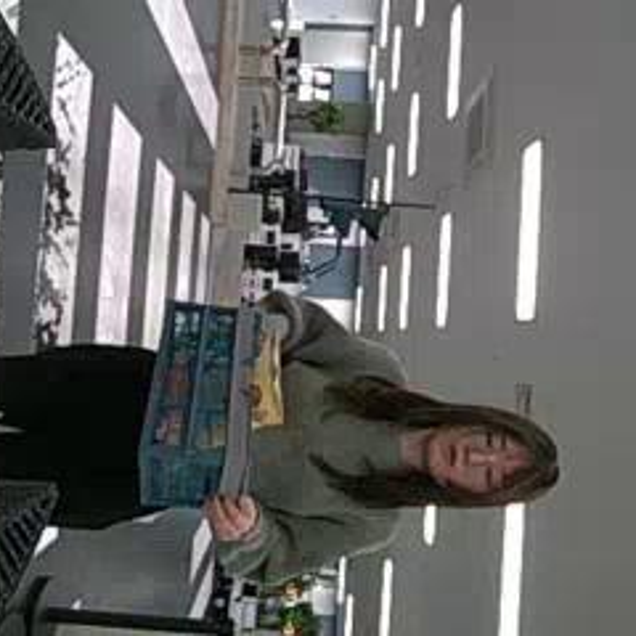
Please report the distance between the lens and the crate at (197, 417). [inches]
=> 35.2 in
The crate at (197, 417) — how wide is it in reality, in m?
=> 0.154 m
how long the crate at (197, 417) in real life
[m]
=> 0.331 m
